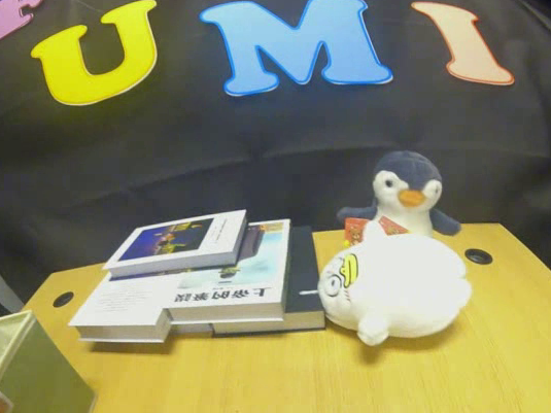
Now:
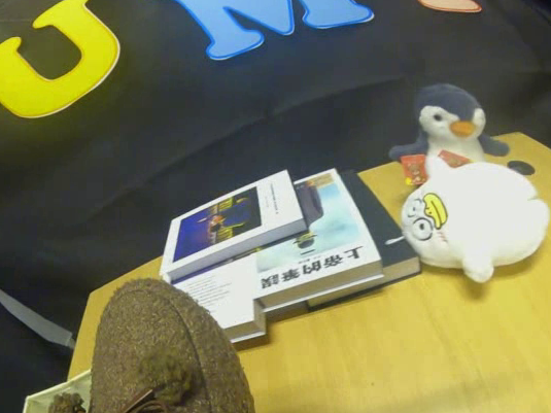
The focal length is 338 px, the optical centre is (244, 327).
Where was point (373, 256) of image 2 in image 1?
[275, 298]
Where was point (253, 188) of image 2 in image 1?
[211, 219]
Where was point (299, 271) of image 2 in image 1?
[209, 295]
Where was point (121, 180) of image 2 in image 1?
[113, 182]
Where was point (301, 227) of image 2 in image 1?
[230, 260]
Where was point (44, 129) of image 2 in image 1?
[71, 116]
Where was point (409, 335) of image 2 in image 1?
[286, 378]
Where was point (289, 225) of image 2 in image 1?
[220, 255]
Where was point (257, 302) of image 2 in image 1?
[166, 312]
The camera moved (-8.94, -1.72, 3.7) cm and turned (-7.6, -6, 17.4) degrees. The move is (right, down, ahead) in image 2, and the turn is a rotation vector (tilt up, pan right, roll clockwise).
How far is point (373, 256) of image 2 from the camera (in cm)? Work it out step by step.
Match in image 1: (275, 298)
Lens distortion: too large to triangulate
Depth: about 36.4 cm
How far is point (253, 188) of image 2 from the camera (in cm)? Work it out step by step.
Match in image 1: (211, 219)
Lens distortion: too large to triangulate
Depth: about 52.3 cm
